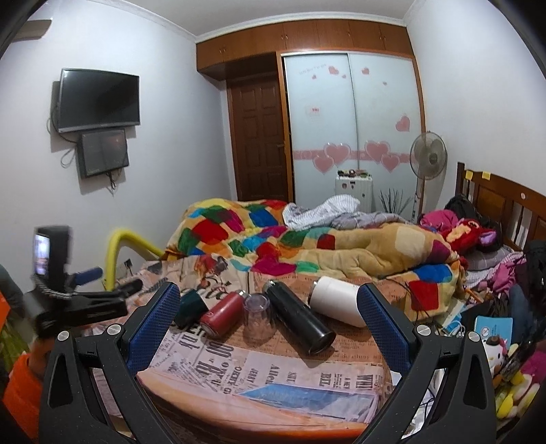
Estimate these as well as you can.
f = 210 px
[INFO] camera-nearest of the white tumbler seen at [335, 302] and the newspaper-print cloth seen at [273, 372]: newspaper-print cloth
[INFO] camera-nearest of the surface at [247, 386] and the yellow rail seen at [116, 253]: surface at [247, 386]
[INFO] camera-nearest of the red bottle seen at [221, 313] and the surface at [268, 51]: red bottle seen at [221, 313]
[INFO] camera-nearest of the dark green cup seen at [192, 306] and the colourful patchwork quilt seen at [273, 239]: dark green cup
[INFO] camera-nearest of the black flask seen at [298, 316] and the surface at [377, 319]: surface at [377, 319]
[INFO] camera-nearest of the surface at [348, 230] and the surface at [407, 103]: surface at [348, 230]
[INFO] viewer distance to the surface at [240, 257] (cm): 89.4
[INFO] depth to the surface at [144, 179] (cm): 147.4
